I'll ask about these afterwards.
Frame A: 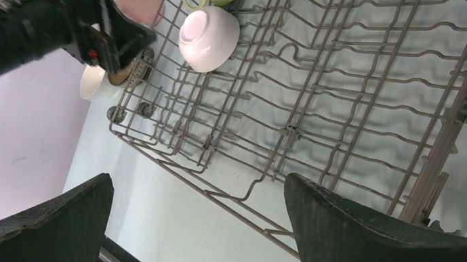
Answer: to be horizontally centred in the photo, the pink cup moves right.
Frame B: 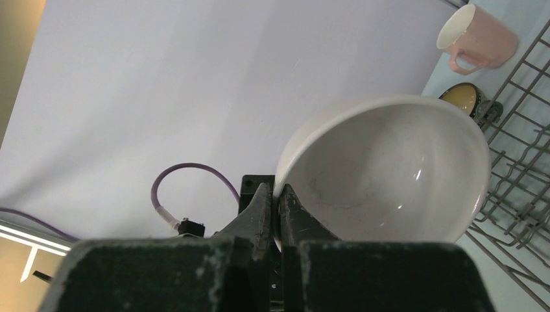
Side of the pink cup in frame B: right.
